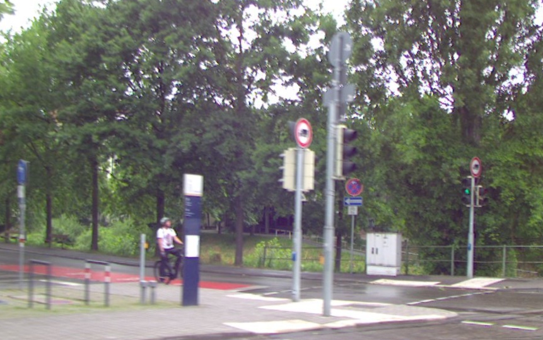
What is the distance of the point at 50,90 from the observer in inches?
1247

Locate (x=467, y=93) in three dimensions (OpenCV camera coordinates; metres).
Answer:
(5.48, -2.05, 18.29)

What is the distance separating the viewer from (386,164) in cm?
2133

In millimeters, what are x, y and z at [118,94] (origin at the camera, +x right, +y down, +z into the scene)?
(-6584, -3108, 26913)

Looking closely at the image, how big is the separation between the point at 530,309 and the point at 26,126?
23.8 meters

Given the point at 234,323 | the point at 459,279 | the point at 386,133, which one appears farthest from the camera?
the point at 386,133

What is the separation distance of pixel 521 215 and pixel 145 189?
1787cm

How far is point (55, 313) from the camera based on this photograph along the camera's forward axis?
32.6 ft

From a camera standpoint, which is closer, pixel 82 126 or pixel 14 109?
pixel 82 126

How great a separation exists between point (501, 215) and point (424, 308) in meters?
9.42

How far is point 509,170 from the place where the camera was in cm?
2024

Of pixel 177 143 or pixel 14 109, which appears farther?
pixel 14 109

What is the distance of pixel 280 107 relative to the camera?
25075 mm

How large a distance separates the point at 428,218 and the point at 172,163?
10942 millimetres

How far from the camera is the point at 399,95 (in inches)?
803

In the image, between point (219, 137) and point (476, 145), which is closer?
point (476, 145)

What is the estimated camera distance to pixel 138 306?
1156cm

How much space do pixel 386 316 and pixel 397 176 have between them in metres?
11.2

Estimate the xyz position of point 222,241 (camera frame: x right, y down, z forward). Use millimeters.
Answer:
(-5731, 8015, 72301)

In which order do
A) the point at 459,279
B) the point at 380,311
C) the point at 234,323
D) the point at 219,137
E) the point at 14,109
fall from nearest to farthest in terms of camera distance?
the point at 234,323 < the point at 380,311 < the point at 459,279 < the point at 219,137 < the point at 14,109

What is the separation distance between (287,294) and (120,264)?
1357cm

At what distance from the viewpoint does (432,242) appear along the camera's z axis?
21.4 meters

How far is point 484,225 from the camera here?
65.9 feet
